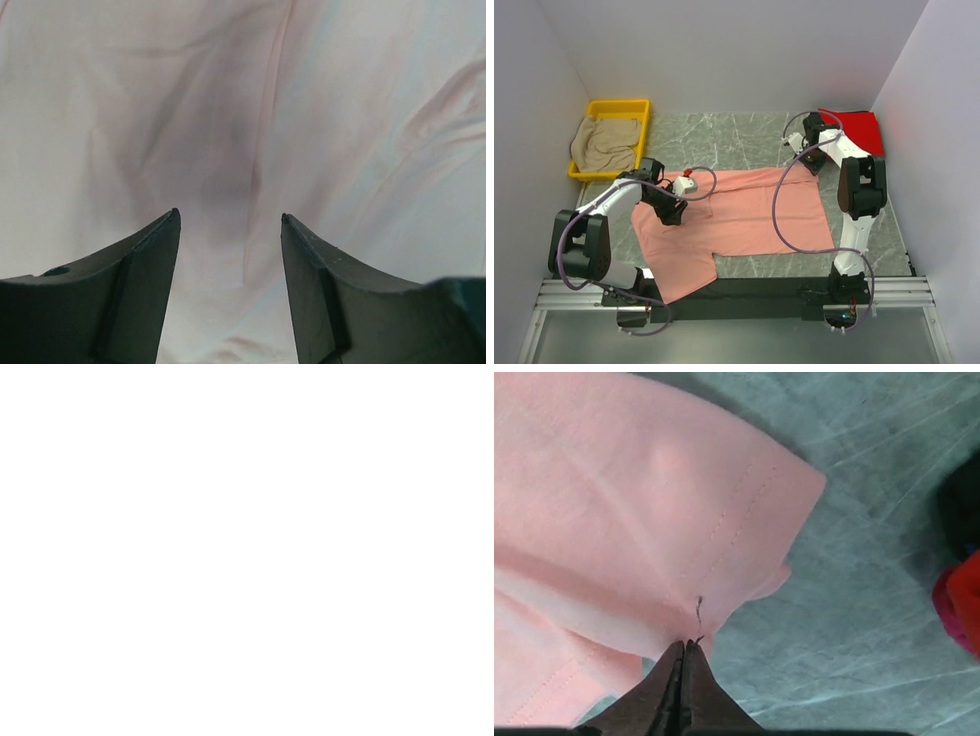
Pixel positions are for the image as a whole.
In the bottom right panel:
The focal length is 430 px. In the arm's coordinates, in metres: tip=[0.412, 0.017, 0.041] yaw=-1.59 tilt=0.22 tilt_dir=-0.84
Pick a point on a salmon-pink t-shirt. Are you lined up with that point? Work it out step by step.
Salmon-pink t-shirt: pixel (527, 482)
Spot straight below the gripper: (681, 633)
Error right in the picture ≈ -0.039 m
Error up in the picture ≈ 0.058 m
Picture right, in the arm's axes = (cos(yaw), sin(yaw)) = (cos(-1.59), sin(-1.59)) = (-0.019, -1.000)
Picture up, in the arm's axes = (-sin(yaw), cos(yaw)) = (1.000, -0.019)
Move = error right × picture right + error up × picture up = -0.039 × (-0.019, -1.000) + 0.058 × (1.000, -0.019) = (0.059, 0.038) m
Target = tip + move = (0.412, 0.017) + (0.059, 0.038) = (0.471, 0.055) m
Distance to move = √(0.059² + 0.038²) = 0.070 m
Lined up (within 0.02 m)? 0.070 ≥ 0.02, so no
